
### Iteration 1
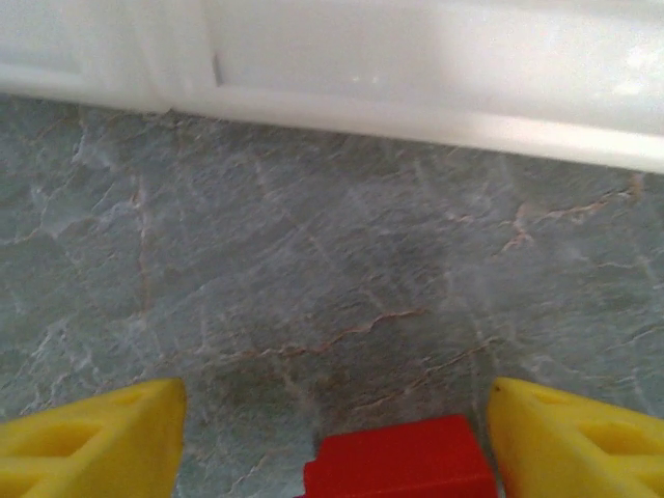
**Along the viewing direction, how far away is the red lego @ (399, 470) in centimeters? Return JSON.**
{"answer_cm": 8.9}


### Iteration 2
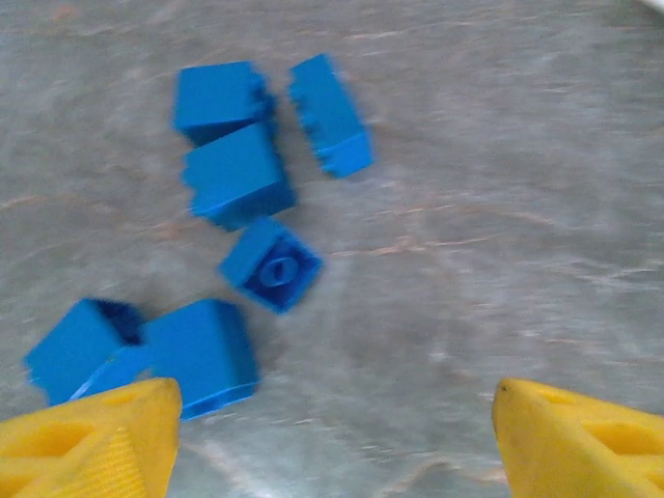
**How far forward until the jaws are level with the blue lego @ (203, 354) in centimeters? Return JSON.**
{"answer_cm": 5.8}


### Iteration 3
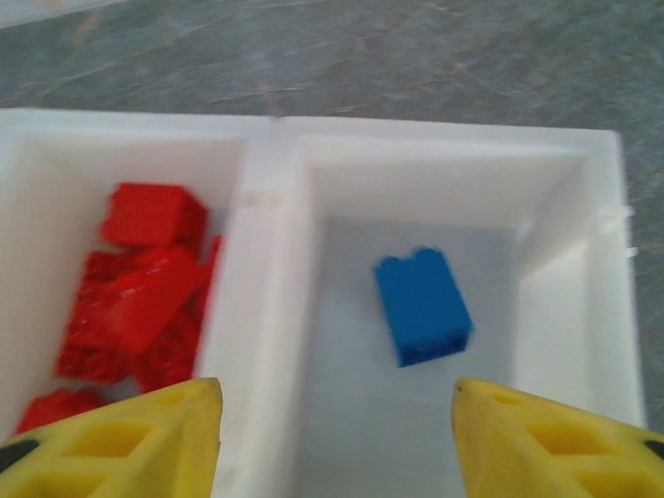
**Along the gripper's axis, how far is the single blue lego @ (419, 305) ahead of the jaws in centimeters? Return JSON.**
{"answer_cm": 7.5}

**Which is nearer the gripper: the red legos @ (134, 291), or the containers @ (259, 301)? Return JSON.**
{"answer": "containers"}

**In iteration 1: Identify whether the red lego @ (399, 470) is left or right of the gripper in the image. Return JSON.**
{"answer": "right"}

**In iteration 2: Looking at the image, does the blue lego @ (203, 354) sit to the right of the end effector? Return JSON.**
{"answer": false}

